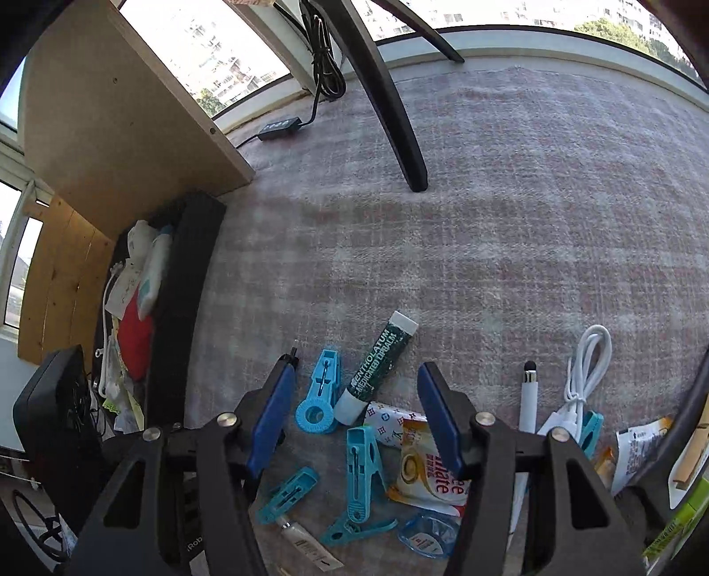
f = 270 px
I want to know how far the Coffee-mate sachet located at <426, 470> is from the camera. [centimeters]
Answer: 11.7 cm.
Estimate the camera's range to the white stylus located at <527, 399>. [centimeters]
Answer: 11.0 cm.
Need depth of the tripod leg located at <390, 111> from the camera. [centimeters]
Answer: 14.0 cm.
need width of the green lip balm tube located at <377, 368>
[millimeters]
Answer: 15 mm.
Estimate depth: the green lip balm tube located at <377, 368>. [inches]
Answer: 5.6 in.
